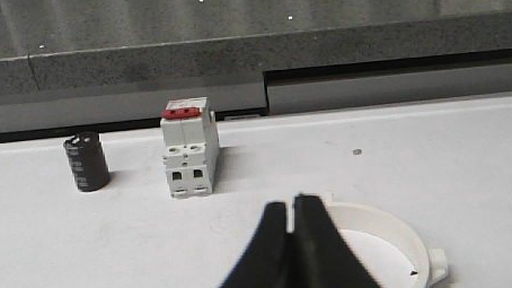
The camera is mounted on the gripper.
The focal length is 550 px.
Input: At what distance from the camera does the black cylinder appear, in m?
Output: 0.489m or so.
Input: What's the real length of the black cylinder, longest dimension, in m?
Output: Maybe 0.053m.
